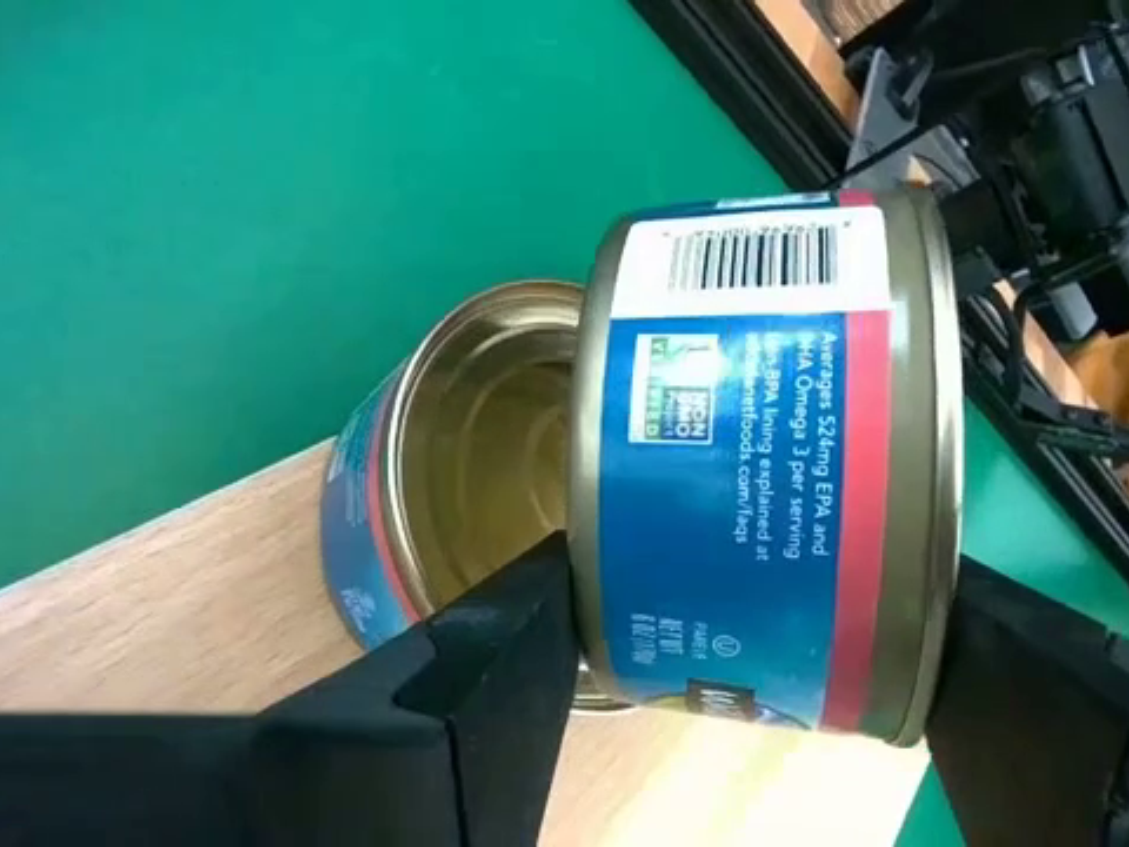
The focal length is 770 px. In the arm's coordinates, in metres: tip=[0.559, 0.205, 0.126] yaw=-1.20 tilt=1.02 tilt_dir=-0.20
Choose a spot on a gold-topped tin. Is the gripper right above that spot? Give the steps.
Gold-topped tin: at (471, 481)
Going straight down, the gripper lands at: (390, 667)
Offset right in the picture ≈ -0.027 m (as if seen from straight overhead; perspective puts the point's pixel right of the landing spot)
Offset up in the picture ≈ 0.016 m
Picture right, in the arm's axes = (cos(yaw), sin(yaw)) = (cos(-1.20), sin(-1.20)) = (0.362, -0.932)
Picture up, in the arm's axes = (-sin(yaw), cos(yaw)) = (0.932, 0.362)
Move = offset right × picture right + offset up × picture up = -0.027 × (0.362, -0.932) + 0.016 × (0.932, 0.362) = (0.005, 0.031) m
Goal = tip + move = (0.559, 0.205) + (0.005, 0.031) = (0.564, 0.236) m
Length of the move = √(0.005² + 0.031²) = 0.031 m
Lined up (within 0.02 m)? 0.031 ≥ 0.02, so no
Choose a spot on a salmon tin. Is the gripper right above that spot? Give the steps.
Salmon tin: at (767, 471)
Going straight down, the gripper lands at: (390, 667)
Offset right in the picture ≈ -0.021 m (as if seen from straight overhead; perspective puts the point's pixel right of the landing spot)
Offset up in the picture ≈ 0.001 m
Picture right, in the arm's axes = (cos(yaw), sin(yaw)) = (cos(-1.20), sin(-1.20)) = (0.362, -0.932)
Picture up, in the arm's axes = (-sin(yaw), cos(yaw)) = (0.932, 0.362)
Move = offset right × picture right + offset up × picture up = -0.021 × (0.362, -0.932) + 0.001 × (0.932, 0.362) = (-0.007, 0.020) m
Goal = tip + move = (0.559, 0.205) + (-0.007, 0.020) = (0.552, 0.225) m
Length of the move = √((-0.007)² + 0.020²) = 0.021 m
Lined up (within 0.02 m)? 0.021 ≥ 0.02, so no
